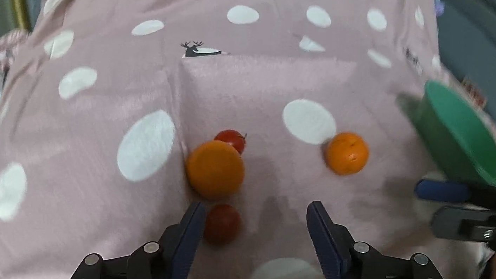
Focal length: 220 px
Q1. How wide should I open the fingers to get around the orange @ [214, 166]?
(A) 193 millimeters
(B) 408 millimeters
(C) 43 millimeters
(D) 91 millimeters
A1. C

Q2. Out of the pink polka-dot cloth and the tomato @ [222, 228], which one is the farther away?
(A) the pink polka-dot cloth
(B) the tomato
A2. A

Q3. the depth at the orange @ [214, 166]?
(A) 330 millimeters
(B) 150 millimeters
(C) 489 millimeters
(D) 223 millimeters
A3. B

